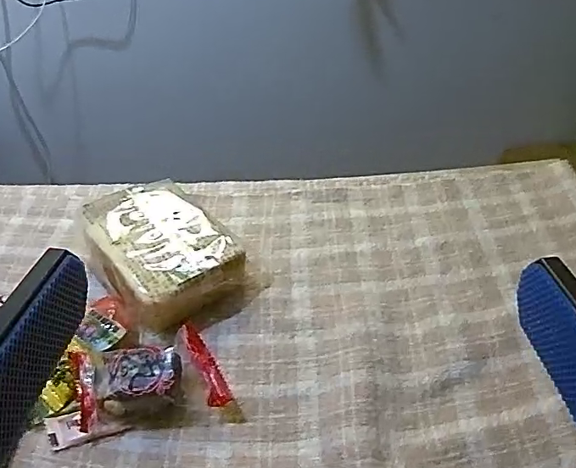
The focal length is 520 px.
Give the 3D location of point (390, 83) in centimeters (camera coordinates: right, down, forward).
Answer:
(16.6, -23.8, 80.3)

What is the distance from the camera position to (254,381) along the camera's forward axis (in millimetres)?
300

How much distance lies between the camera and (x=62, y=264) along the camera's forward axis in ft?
0.336

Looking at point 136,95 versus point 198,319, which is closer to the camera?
point 198,319

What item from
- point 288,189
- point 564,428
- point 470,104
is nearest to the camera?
point 564,428

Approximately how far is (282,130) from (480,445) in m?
0.673

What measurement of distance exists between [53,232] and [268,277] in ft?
0.600

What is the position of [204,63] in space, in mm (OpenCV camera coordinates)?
(-131, -262, 774)

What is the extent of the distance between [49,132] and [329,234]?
2.188 feet

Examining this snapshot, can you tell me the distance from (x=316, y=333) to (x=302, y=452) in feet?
0.276

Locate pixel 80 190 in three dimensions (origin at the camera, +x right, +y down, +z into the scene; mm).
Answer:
(-186, -33, 443)

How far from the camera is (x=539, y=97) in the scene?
0.823 meters

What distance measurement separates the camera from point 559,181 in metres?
0.419

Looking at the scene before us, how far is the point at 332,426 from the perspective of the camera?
0.893 ft

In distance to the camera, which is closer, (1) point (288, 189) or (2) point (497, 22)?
(1) point (288, 189)

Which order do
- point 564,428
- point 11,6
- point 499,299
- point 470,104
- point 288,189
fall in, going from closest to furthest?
point 564,428, point 499,299, point 288,189, point 11,6, point 470,104

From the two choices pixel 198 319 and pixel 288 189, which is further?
pixel 288 189

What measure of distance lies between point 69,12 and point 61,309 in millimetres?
766

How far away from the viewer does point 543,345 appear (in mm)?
100

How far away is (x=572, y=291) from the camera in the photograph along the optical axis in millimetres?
92

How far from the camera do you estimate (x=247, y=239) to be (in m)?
0.394

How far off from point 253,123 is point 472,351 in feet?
2.038

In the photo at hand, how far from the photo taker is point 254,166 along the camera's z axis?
895 millimetres
